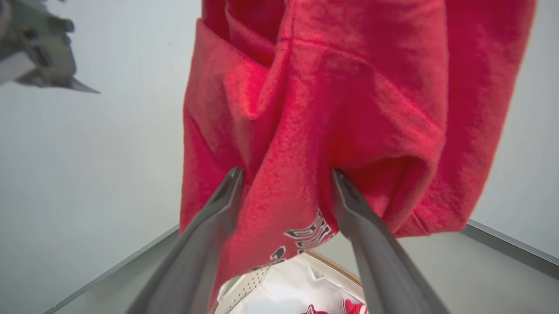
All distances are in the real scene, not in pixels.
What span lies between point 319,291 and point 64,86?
57.1 cm

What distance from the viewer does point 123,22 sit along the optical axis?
0.345 meters

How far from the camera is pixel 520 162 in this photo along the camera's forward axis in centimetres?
42.3

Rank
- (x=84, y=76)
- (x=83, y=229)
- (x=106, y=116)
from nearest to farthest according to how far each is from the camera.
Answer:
(x=84, y=76) < (x=106, y=116) < (x=83, y=229)

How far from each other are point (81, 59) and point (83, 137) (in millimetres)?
132

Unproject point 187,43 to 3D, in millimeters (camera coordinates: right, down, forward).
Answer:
(-187, -230, 432)

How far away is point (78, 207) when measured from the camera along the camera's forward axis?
40.1 cm

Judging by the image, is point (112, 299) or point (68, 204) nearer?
point (68, 204)

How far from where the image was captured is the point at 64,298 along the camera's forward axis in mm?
444

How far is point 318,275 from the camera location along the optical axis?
16.48 inches

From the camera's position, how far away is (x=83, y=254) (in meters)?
0.440

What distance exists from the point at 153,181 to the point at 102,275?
0.864ft

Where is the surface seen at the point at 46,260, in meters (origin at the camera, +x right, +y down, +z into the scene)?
(-0.453, 0.204, 0.391)

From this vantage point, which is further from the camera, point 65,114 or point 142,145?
point 142,145

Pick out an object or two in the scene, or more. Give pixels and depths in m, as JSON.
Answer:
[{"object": "oval white slotted plastic basket", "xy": [249, 283], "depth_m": 0.439}]

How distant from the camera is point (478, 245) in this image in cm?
57.0

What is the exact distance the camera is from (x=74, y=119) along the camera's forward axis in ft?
1.138

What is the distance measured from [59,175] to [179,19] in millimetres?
358
